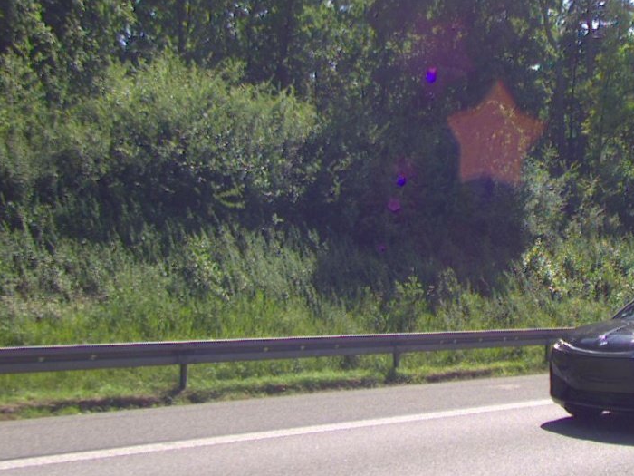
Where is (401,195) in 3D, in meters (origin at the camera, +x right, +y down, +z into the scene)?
(2.31, -1.10, 24.30)

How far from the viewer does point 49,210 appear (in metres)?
18.5

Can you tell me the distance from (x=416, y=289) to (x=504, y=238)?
7.97 m

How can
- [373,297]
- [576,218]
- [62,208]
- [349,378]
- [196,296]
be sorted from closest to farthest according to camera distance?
[349,378]
[196,296]
[62,208]
[373,297]
[576,218]

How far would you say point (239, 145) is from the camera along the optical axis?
70.4 ft

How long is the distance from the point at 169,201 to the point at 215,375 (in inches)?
247

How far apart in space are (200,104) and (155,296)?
667 centimetres

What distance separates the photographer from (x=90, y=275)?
17192 mm

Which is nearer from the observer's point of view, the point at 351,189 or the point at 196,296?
the point at 196,296

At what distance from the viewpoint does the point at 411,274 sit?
21500 mm

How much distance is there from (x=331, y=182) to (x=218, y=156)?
3356mm

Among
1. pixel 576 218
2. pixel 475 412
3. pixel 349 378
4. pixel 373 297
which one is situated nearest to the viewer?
pixel 475 412

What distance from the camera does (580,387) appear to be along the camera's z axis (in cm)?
1009

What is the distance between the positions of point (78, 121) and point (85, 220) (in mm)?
3082

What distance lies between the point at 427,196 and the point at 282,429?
1597 cm

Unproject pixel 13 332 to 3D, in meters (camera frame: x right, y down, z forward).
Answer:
(-4.90, 1.48, 14.75)

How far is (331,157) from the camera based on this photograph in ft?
75.6

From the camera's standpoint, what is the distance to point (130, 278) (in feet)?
56.2

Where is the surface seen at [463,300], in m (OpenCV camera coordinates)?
(3.55, 1.45, 21.54)

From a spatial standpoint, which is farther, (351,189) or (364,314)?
(351,189)

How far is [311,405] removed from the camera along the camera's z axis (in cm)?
1136

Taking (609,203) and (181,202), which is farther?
(609,203)

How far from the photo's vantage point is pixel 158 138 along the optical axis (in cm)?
2063
